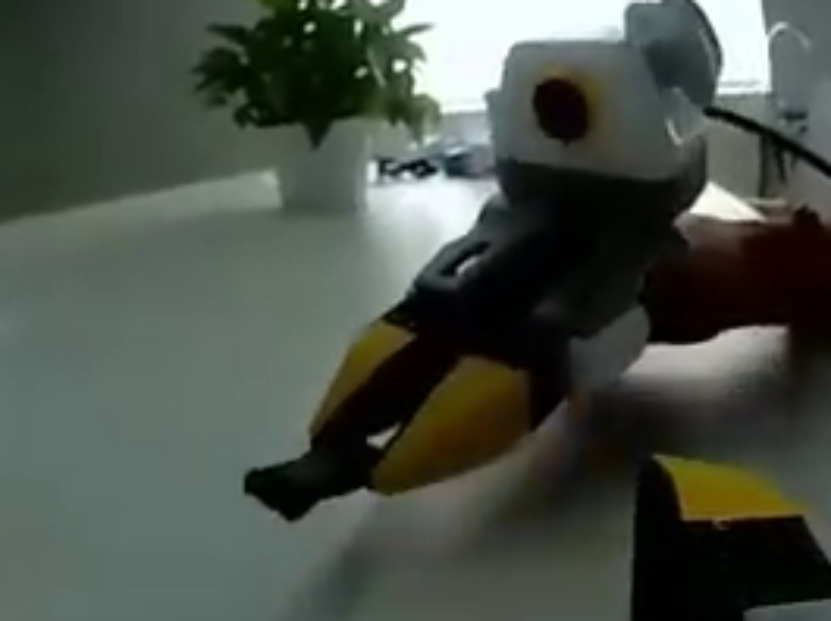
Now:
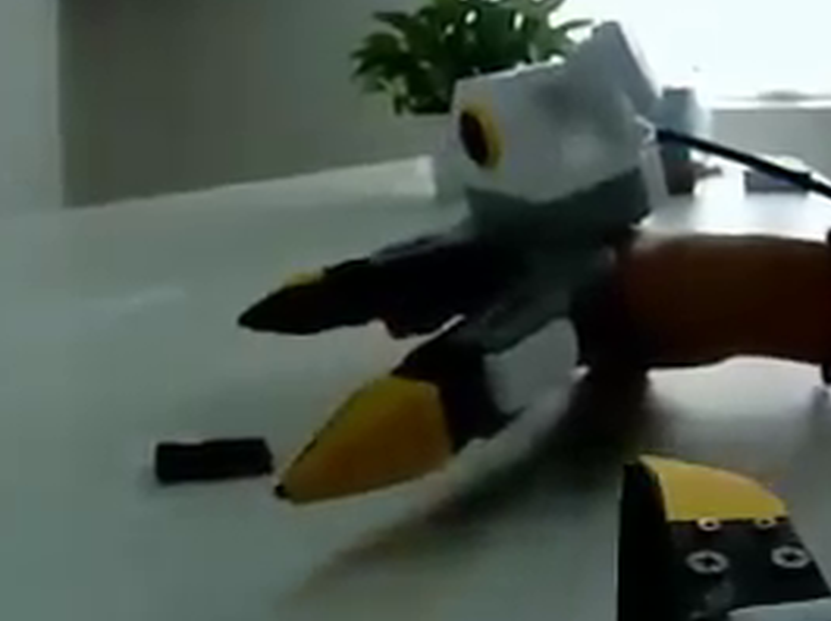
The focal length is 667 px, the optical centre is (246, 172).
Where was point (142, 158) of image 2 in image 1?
[0, 183]
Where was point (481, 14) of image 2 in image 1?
[320, 23]
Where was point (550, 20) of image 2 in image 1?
[391, 25]
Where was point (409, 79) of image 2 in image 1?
[249, 92]
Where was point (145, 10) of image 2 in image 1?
out of view
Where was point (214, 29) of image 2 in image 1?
[66, 50]
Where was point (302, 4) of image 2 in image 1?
[152, 21]
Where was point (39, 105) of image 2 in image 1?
out of view
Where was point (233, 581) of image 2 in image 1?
[45, 616]
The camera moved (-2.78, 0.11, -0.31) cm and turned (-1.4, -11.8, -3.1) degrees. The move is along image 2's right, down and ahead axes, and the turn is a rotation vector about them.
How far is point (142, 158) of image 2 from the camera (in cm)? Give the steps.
Same point in image 1: (0, 183)
Lens distortion: too large to triangulate
Depth ≈ 355.4 cm
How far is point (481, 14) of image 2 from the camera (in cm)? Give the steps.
Same point in image 1: (320, 23)
Lens distortion: too large to triangulate
Depth ≈ 90.6 cm
